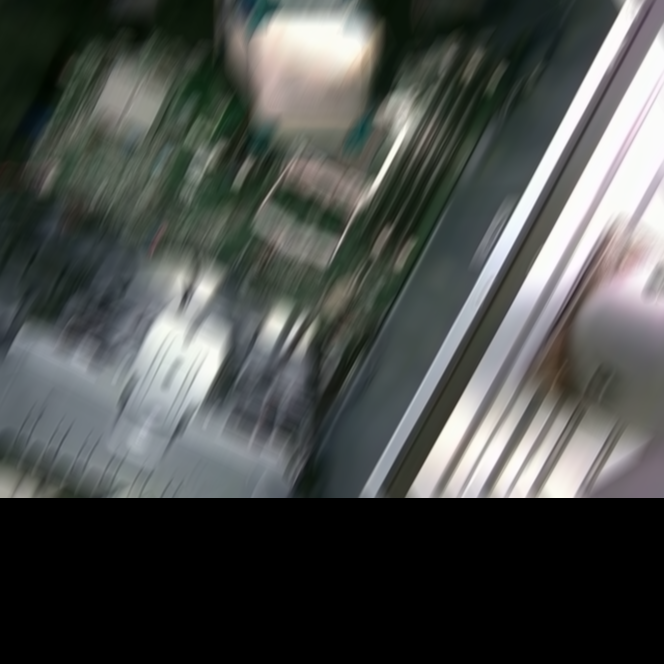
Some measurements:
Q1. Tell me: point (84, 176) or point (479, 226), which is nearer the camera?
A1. Point (479, 226)

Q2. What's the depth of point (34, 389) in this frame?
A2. 9.7 inches

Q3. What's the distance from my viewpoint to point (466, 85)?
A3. 12.4 inches

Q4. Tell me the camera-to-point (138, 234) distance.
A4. 12.7 inches

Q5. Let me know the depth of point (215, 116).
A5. 12.5 inches

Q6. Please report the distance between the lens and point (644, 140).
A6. 13.6 inches

